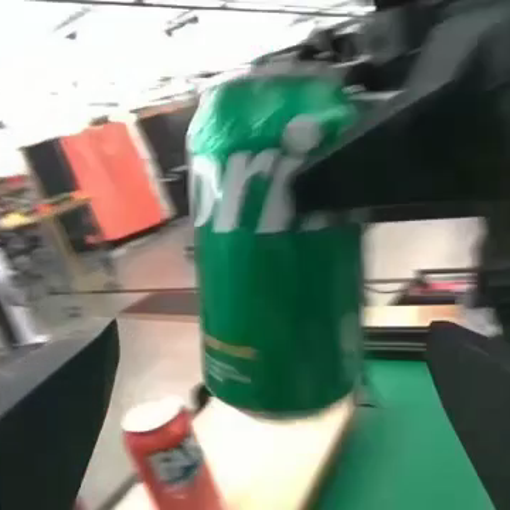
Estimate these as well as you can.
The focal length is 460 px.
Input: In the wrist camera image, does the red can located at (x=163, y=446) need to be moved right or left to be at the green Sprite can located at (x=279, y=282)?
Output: right
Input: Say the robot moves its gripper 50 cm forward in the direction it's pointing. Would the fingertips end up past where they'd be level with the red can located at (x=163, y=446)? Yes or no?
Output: yes
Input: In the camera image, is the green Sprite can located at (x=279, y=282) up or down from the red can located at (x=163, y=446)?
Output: up
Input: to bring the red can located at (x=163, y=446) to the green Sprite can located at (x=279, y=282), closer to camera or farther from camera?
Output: closer
